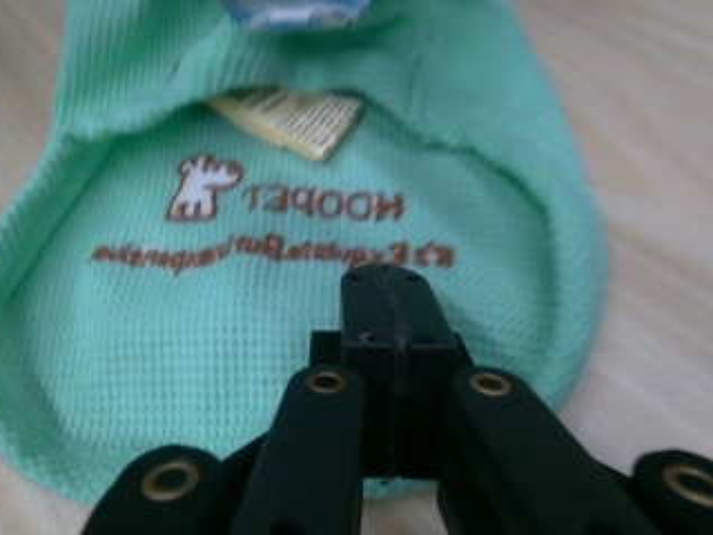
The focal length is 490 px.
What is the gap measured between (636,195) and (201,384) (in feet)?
0.395

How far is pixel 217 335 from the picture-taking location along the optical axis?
9.6 cm

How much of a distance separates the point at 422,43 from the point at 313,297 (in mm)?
98

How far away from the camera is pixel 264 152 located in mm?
141

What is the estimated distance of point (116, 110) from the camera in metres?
0.136

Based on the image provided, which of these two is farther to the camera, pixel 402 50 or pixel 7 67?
pixel 7 67

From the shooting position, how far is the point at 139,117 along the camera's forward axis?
130mm

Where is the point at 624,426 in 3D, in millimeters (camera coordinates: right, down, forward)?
(59, 35, 110)

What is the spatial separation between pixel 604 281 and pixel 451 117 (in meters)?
0.058

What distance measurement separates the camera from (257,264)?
104 millimetres

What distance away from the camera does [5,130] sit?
162 millimetres

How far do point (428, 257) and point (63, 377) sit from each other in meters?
0.081

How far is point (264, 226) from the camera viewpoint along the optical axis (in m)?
0.126

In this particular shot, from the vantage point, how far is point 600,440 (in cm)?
10.9

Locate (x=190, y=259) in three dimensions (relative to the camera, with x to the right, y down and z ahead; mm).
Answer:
(-38, -2, 109)

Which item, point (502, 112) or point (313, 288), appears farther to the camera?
point (502, 112)

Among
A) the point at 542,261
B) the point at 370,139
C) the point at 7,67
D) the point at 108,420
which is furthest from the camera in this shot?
the point at 7,67

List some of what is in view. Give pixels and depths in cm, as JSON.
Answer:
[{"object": "small tag", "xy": [290, 114], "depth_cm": 14.1}]
